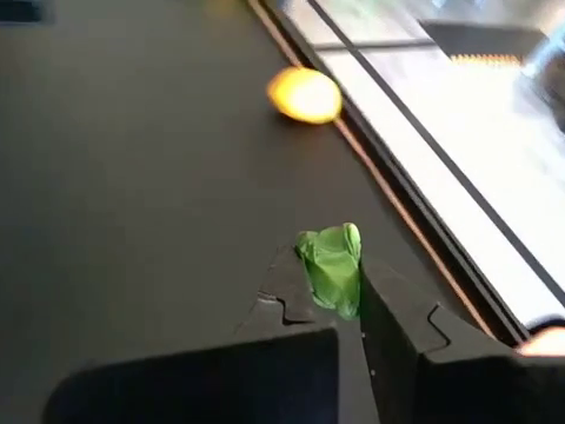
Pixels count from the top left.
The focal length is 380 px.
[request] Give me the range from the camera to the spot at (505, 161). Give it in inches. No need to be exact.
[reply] 79 in from the camera.
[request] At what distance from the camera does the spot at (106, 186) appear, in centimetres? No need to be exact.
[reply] Roughly 35 cm from the viewpoint.
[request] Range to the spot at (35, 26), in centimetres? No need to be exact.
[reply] 45 cm or so.
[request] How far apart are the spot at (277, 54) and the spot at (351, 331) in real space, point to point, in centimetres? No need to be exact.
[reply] About 39 cm.
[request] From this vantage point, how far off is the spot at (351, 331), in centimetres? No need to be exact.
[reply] It's 33 cm away.
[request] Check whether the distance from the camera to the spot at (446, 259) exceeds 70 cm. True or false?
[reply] false
